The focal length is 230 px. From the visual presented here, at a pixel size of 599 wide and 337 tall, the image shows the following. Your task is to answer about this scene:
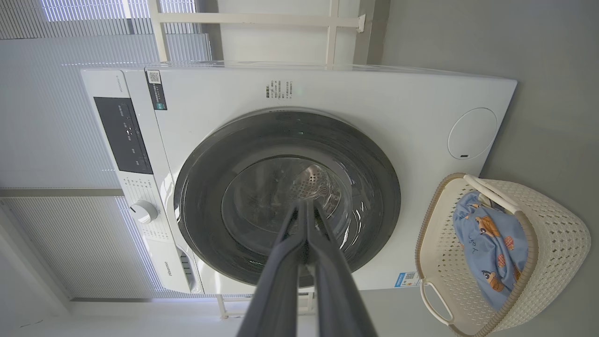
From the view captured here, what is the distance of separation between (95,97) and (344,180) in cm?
48.6

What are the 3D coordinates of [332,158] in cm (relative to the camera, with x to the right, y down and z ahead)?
(6.9, -1.6, 44.2)

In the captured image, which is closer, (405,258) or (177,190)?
(177,190)

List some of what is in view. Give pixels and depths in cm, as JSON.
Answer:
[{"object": "dark display panel", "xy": [122, 135], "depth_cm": 43.1}]

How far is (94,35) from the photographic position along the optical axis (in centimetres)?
123.0

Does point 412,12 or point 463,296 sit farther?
point 412,12

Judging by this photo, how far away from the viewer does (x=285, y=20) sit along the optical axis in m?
1.065

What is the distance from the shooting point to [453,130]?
0.449 m

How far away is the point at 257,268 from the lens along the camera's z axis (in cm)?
57.4

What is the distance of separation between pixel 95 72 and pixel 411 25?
0.926m

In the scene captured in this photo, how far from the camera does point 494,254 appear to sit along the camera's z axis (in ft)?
1.245

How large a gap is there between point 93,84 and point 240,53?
35.29 inches

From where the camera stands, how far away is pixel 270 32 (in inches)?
44.28

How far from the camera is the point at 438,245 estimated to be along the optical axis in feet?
1.772

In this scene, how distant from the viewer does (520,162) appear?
1.416ft

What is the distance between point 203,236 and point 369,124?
1.388ft

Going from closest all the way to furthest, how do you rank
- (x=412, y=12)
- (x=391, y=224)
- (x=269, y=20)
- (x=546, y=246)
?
(x=546, y=246)
(x=391, y=224)
(x=412, y=12)
(x=269, y=20)

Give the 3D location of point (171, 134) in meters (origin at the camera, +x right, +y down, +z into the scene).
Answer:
(-0.228, -0.061, 0.425)
